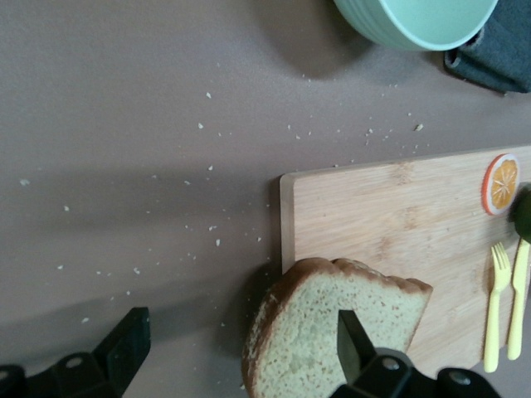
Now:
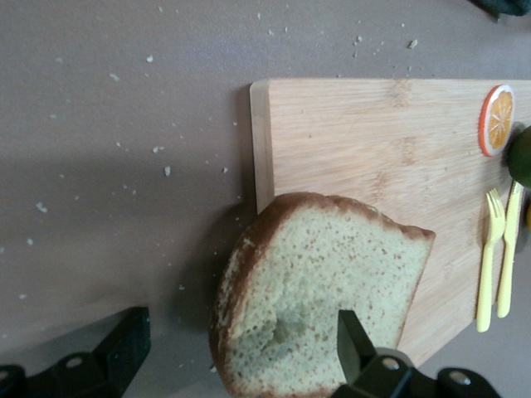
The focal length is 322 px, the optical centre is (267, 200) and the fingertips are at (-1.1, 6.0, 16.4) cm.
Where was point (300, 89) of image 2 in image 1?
[318, 182]
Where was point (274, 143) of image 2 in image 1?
[296, 223]
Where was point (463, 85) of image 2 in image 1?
[465, 159]
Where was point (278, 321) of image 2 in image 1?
[294, 356]
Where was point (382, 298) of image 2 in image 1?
[381, 341]
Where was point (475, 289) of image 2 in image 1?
[482, 332]
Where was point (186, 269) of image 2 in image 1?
[226, 311]
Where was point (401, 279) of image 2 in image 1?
[399, 326]
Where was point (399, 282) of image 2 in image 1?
[397, 328]
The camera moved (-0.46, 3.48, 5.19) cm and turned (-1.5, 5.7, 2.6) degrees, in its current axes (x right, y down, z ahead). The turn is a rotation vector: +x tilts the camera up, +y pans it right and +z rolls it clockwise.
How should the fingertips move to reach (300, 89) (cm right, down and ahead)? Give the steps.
In image 1: (318, 182)
Lens distortion: small
Corrected for the turn = (318, 182) rotated by (1.5, -5.7, -2.6) degrees = (285, 172)
Shift in y = 172 - 89 = 83 px
Pixels from centre = 172 - 200 = -28 px
Depth = (focal length × move down - pixels from centre × move ahead) / shift = (322 × 3.48 - (-28) × 5.19) / 83 = (1120.56 - (-145.32)) / 83 = 1265.88 / 83 = 15.3 cm
Right of the camera = (x - centre x) × depth / focal length = (300 - 267) × 15.3 / 322 = 1.6 cm
Down from the camera = (y - centre y) × depth / focal length = (89 - 200) × 15.3 / 322 = -5.3 cm
Offset = (right, down, depth) - fingertips = (1.6, -5.3, 15.3) - (-1.1, 6.0, 16.4) = (2.7, -11.3, -1.1) cm
Between the fingers? no
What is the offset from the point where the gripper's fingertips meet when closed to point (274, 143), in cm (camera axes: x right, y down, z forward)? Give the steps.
In image 1: (296, 223)
Lens distortion: small
Corrected for the turn = (296, 223) rotated by (1.5, -5.7, -2.6) degrees = (265, 214)
Shift in y = 214 - 143 = 71 px
Pixels from centre = 214 - 200 = 14 px
Depth = (focal length × move down - pixels from centre × move ahead) / shift = (322 × 3.48 - 14 × 5.19) / 71 = (1120.56 - 72.66) / 71 = 1047.9 / 71 = 14.8 cm
Right of the camera = (x - centre x) × depth / focal length = (274 - 267) × 14.8 / 322 = 0.3 cm
Down from the camera = (y - centre y) × depth / focal length = (143 - 200) × 14.8 / 322 = -2.6 cm
Offset = (right, down, depth) - fingertips = (0.3, -2.6, 14.8) - (-1.1, 6.0, 16.4) = (1.4, -8.6, -1.6) cm
Between the fingers? no
